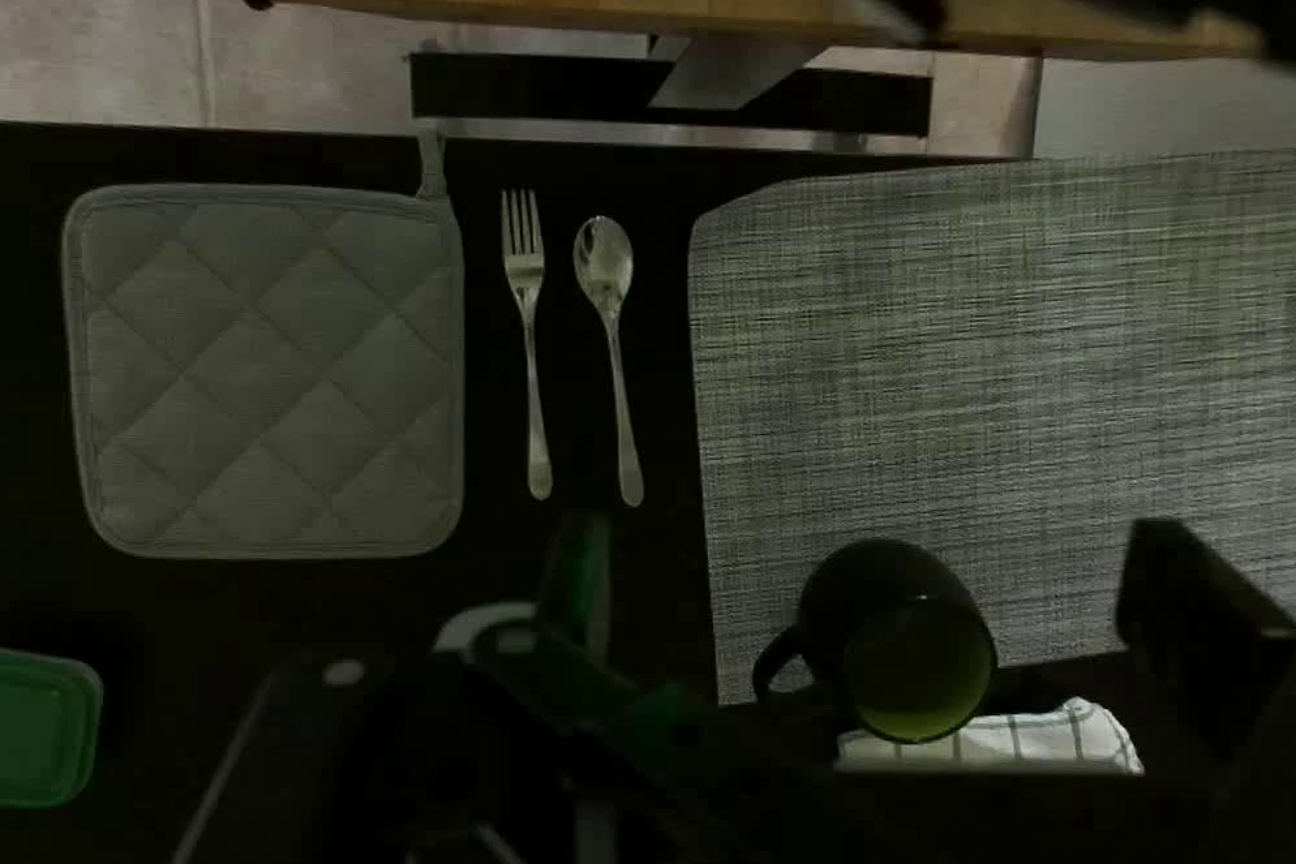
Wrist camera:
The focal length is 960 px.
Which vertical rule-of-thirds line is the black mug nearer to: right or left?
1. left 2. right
2
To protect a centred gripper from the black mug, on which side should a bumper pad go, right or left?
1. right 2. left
1
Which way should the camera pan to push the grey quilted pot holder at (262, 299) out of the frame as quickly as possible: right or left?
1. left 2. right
2
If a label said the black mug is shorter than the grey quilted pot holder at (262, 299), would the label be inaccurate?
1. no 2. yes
1
